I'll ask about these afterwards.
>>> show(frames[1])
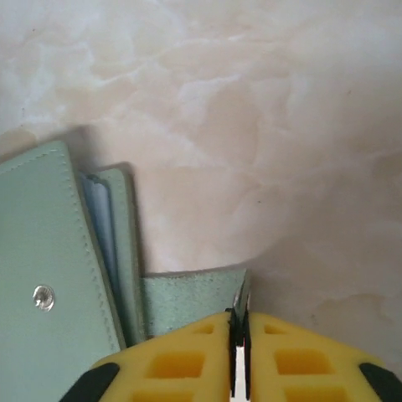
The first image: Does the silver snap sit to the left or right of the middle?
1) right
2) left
2)
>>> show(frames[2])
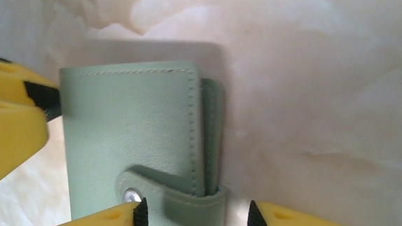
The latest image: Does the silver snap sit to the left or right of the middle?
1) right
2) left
2)
